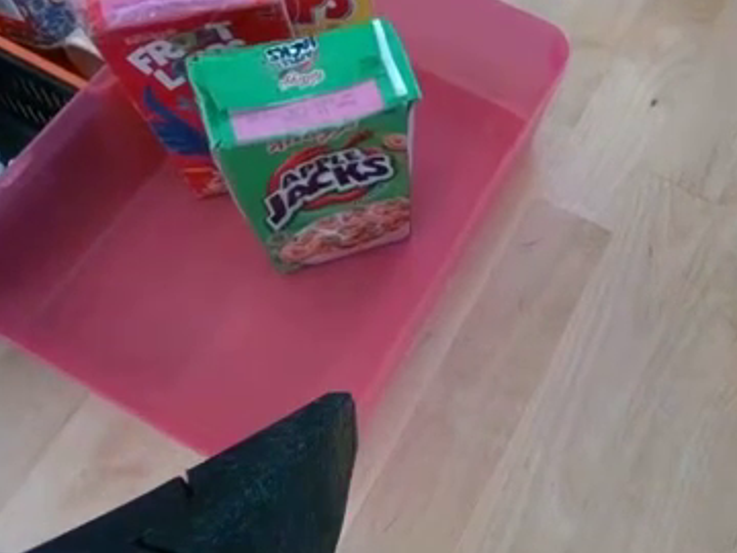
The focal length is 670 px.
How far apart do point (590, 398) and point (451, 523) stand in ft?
0.298

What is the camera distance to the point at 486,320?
33.7cm

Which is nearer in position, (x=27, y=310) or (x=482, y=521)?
(x=482, y=521)

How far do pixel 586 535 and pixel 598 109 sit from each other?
0.240 meters

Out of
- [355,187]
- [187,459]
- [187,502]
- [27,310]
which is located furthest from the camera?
[27,310]

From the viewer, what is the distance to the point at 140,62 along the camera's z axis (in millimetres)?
284

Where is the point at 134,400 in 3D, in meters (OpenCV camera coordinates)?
(-0.109, 0.059, 0.338)

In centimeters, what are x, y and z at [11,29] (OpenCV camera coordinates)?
(-18.2, -12.8, 38.4)

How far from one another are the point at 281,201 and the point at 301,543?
0.210 metres

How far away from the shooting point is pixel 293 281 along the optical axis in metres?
0.354

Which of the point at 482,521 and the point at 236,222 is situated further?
the point at 236,222

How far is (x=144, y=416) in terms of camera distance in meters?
0.332

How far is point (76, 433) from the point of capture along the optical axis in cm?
33.5

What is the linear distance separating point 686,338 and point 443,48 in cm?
21.0

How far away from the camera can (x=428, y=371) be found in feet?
1.080

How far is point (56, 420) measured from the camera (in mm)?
338

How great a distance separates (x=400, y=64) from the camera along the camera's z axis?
0.251m

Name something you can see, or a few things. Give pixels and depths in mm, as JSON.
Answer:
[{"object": "pink plastic tray", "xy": [136, 332], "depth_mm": 351}]
